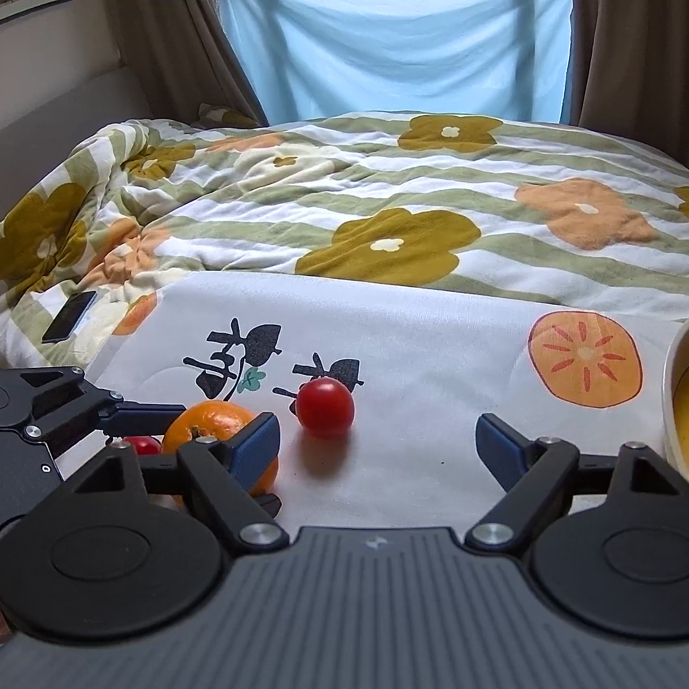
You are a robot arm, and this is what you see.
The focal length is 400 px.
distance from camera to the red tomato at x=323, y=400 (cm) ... 20.0
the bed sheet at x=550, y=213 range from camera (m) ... 0.661
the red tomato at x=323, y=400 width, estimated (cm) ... 3.1
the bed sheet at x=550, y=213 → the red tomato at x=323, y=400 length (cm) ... 63.0
